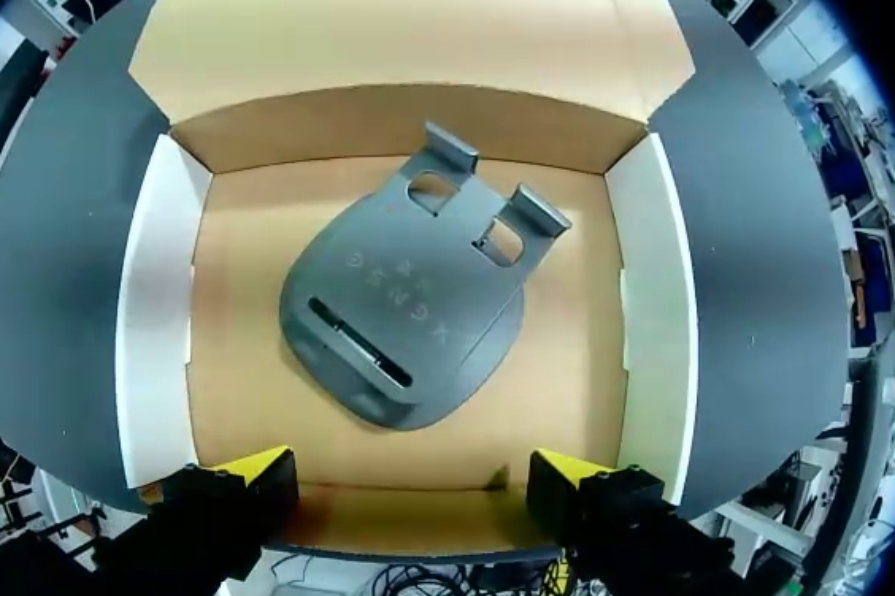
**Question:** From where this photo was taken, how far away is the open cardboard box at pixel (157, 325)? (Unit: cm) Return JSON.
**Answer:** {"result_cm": 10.6}

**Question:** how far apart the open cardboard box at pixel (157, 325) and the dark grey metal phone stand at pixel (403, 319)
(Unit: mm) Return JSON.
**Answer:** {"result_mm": 100}

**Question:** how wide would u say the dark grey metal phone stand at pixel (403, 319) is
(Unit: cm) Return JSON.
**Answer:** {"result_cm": 7.3}

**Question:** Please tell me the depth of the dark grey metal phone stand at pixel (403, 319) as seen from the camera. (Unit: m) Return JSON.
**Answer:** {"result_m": 0.100}

